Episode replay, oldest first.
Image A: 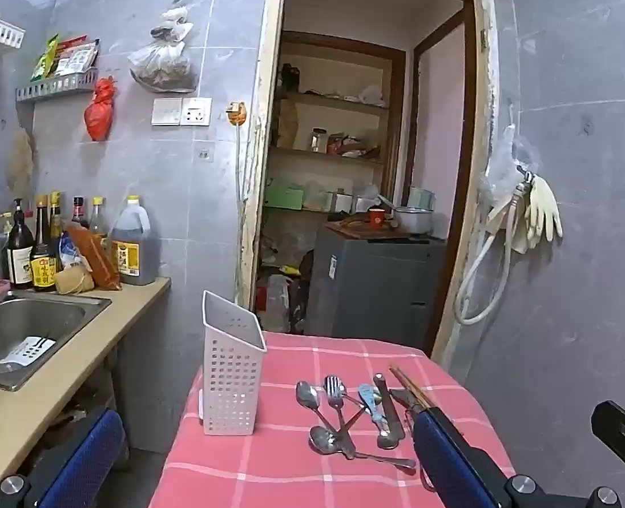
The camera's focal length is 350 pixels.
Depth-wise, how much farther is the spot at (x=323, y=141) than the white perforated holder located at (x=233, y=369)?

1.85 m

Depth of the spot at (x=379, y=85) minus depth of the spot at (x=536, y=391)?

1.44 m

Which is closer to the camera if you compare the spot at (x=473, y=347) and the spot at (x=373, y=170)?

the spot at (x=473, y=347)

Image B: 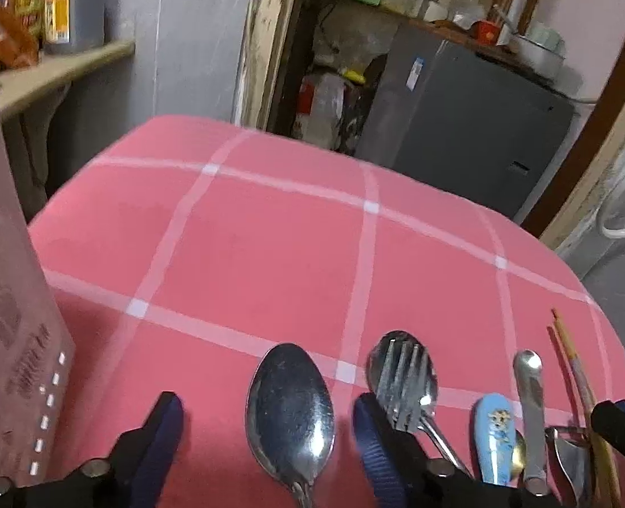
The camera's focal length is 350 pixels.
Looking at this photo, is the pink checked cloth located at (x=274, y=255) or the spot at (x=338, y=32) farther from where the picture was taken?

the spot at (x=338, y=32)

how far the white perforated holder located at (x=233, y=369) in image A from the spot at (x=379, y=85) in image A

2.34 m

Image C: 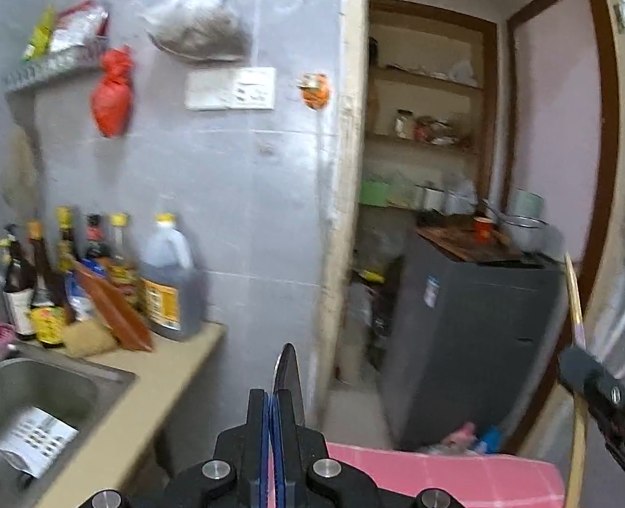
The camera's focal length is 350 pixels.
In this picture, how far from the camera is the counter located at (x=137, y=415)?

0.45 m

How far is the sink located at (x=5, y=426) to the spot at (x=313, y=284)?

0.74 m

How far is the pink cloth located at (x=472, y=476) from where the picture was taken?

0.39 m

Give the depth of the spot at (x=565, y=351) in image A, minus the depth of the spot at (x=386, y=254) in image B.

0.52 m

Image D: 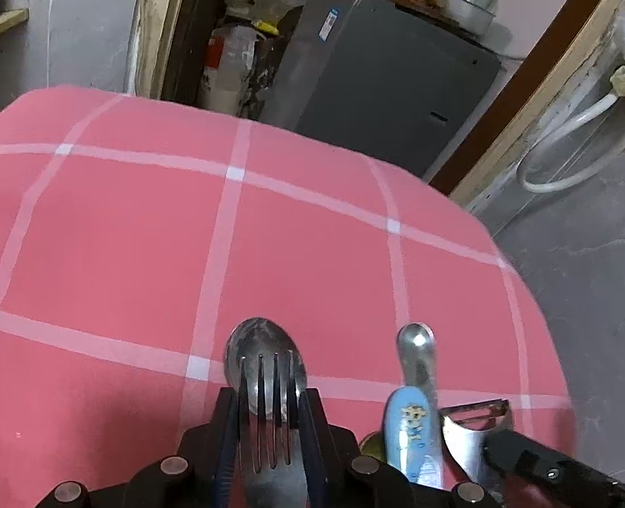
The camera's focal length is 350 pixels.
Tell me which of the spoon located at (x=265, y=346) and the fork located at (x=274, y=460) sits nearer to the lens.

the fork

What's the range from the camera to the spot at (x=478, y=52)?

0.82 m

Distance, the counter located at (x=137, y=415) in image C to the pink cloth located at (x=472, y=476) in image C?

0.51 m

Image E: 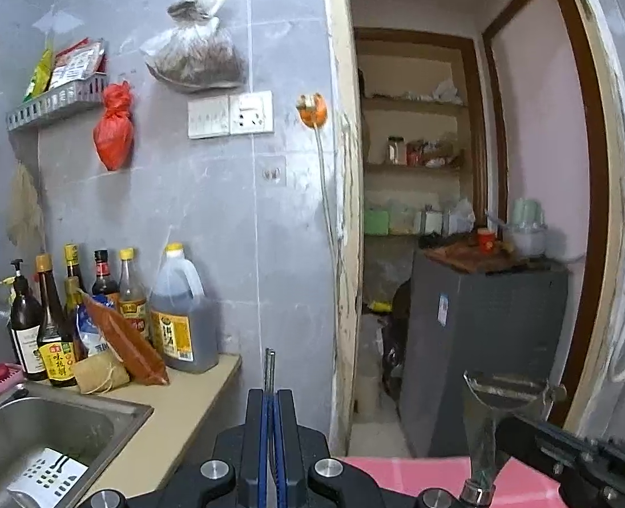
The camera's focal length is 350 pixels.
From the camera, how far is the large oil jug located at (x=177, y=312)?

0.62 m

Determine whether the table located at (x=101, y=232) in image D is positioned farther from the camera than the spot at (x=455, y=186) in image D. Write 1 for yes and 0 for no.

0

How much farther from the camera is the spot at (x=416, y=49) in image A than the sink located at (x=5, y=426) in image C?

1.49 m

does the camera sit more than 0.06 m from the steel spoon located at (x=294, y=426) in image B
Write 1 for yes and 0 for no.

1

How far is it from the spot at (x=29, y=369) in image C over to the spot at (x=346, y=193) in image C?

0.74 m

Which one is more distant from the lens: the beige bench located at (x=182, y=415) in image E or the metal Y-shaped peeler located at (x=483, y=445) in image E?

the beige bench

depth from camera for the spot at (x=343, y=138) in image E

0.66 m

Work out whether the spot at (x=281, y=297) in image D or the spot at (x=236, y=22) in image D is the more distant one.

the spot at (x=236, y=22) in image D

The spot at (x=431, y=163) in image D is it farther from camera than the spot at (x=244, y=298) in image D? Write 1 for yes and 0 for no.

1

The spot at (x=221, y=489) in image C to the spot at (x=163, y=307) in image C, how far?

0.65 m

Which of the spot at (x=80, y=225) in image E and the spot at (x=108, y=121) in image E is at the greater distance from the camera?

the spot at (x=80, y=225) in image E

